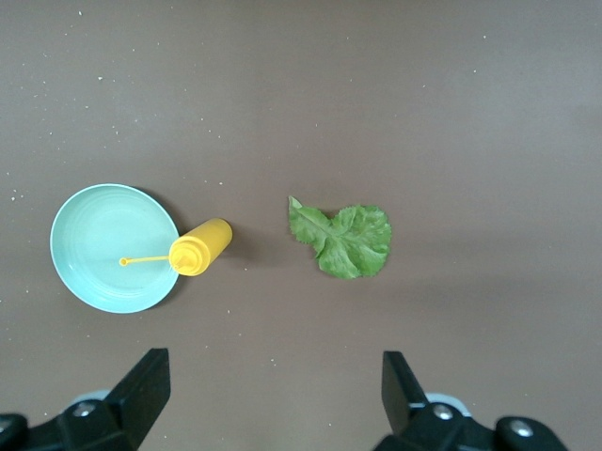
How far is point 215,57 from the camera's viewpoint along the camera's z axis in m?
0.510

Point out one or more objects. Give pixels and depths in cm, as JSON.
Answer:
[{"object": "yellow squeeze bottle", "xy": [199, 247], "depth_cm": 40.7}, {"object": "ruffled green lettuce leaf", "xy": [342, 240], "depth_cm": 54.3}, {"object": "mint-green plate", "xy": [115, 248], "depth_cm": 55.7}]

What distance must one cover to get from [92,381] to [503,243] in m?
0.700

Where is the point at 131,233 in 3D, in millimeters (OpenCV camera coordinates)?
(-262, 10, 553)

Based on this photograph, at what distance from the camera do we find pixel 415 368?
1.924 ft

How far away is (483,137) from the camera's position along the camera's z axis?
52.1 centimetres

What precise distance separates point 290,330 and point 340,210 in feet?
0.684

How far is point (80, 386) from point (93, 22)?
573mm

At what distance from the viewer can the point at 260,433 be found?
61.6 centimetres

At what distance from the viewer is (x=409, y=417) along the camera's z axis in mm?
112

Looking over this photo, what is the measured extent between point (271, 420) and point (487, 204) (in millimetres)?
493

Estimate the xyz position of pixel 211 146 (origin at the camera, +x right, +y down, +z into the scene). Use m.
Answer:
(-0.135, -0.119, 0.532)

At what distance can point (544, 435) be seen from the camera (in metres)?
0.092

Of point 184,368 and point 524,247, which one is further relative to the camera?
point 184,368

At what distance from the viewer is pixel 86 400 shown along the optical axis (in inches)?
4.33

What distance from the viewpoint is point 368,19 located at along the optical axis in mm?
497

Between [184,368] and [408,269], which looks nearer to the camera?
[408,269]

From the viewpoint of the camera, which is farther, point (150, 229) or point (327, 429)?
point (327, 429)
